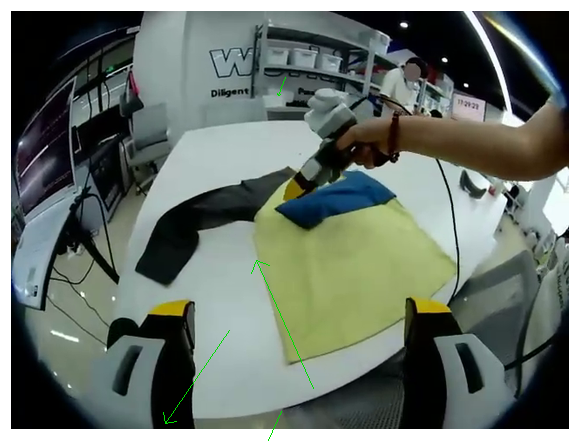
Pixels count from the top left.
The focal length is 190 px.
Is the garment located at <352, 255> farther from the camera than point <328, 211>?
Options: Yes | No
No
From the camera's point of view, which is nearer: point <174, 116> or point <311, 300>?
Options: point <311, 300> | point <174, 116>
point <311, 300>
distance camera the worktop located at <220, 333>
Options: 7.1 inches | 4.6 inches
7.1 inches
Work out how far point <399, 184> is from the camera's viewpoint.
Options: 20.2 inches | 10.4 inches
20.2 inches
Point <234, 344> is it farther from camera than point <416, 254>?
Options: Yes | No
No
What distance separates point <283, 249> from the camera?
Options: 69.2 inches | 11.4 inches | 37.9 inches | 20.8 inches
11.4 inches
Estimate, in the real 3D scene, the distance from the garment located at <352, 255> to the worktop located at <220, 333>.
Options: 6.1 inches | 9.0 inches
9.0 inches
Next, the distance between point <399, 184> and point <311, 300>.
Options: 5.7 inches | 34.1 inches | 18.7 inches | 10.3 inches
18.7 inches
